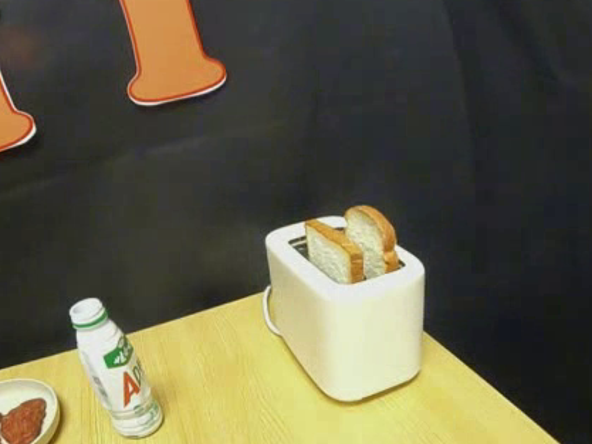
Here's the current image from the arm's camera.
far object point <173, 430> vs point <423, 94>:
point <423, 94>
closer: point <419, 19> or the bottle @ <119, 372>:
bottle @ <119, 372>
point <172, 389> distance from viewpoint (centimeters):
54.4
